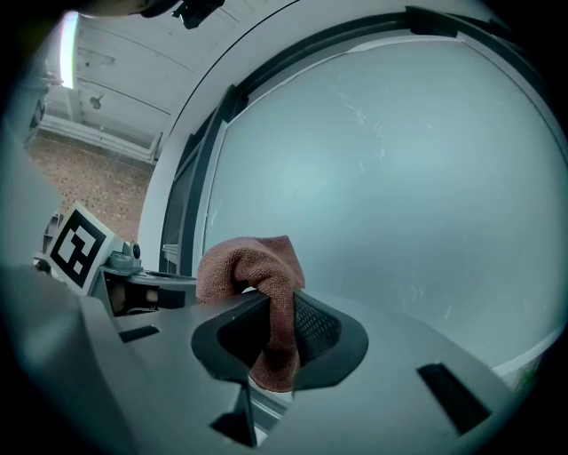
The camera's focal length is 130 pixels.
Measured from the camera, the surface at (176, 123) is 115 centimeters away.
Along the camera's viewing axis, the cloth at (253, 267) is 10 centimeters out.
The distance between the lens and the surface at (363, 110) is 27 centimeters.
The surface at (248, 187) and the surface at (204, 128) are 151 centimeters apart.
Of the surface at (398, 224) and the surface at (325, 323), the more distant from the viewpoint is the surface at (398, 224).
